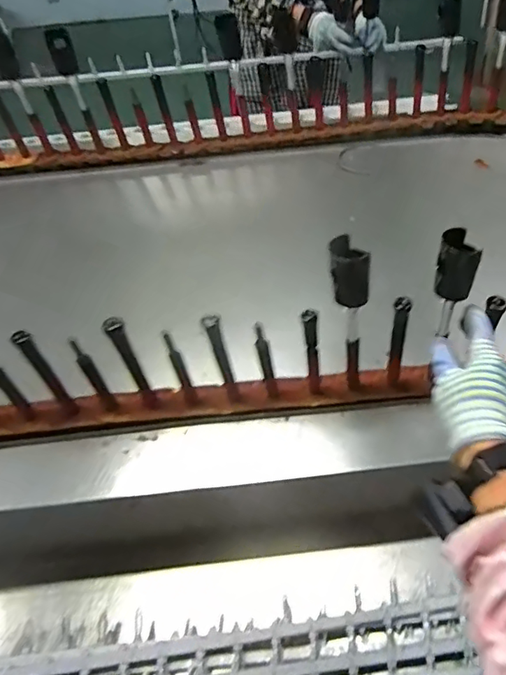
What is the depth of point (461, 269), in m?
0.506
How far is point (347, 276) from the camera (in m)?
0.497
